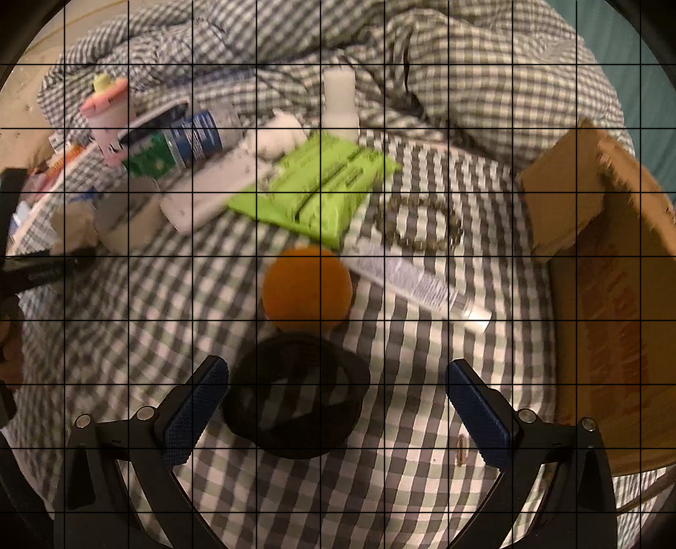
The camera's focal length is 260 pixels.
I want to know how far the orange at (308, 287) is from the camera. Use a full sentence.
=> In camera coordinates, the orange at (308, 287) has a depth of 149mm.
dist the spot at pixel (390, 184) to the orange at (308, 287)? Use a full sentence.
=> Measured point to point, the spot at pixel (390, 184) and the orange at (308, 287) are 157mm apart.
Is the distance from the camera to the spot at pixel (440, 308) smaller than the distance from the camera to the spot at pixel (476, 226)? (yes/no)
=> yes
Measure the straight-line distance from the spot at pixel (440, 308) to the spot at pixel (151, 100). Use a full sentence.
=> In the real scene, the spot at pixel (440, 308) and the spot at pixel (151, 100) are separated by 523mm, point to point.
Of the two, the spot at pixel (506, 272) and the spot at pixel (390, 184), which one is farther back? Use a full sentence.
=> Of the spot at pixel (506, 272) and the spot at pixel (390, 184), the one sitting further away is the spot at pixel (390, 184).
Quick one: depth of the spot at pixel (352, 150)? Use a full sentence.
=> As far as I can tell, the spot at pixel (352, 150) is 223mm from the camera.
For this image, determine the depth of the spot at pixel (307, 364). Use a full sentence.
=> The z-distance from the camera to the spot at pixel (307, 364) is 156mm.
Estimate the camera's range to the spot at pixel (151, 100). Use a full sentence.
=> The distance from the camera to the spot at pixel (151, 100) is 275mm.
